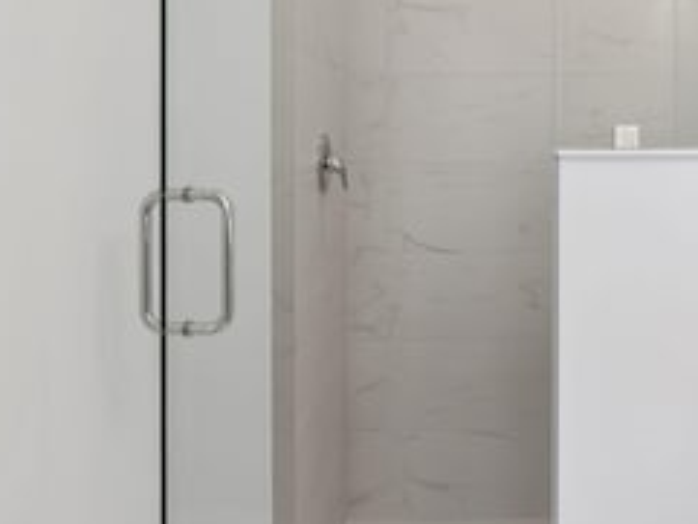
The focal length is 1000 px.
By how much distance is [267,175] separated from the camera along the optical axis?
1.96m

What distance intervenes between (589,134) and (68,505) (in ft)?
4.18

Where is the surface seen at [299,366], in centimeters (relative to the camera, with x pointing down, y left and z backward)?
(23, 10, -242)

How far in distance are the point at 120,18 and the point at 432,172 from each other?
1728 mm

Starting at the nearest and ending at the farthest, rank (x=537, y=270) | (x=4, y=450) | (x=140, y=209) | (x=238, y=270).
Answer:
(x=4, y=450), (x=140, y=209), (x=238, y=270), (x=537, y=270)

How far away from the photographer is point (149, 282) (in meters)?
1.48

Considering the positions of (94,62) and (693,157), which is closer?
(94,62)

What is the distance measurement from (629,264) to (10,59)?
4.19 feet

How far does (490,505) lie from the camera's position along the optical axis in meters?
3.27

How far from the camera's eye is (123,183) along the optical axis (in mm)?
1482

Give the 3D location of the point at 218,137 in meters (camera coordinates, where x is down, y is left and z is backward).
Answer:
(-0.21, 0.21, -1.68)

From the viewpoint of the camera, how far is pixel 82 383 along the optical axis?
1.37 meters

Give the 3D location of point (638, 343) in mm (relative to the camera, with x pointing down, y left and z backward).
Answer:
(166, -591, -2006)

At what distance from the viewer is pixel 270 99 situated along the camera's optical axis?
1969 mm

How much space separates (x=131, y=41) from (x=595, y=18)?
1080 mm

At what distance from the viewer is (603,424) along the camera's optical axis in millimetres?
2037

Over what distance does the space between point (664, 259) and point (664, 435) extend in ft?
1.18

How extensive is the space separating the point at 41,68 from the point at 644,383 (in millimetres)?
1329

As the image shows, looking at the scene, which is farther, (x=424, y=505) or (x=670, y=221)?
(x=424, y=505)

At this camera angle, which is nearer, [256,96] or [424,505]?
[256,96]

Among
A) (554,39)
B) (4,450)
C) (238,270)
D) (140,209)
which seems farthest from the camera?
(554,39)

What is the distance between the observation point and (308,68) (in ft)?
7.90

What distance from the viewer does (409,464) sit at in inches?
130
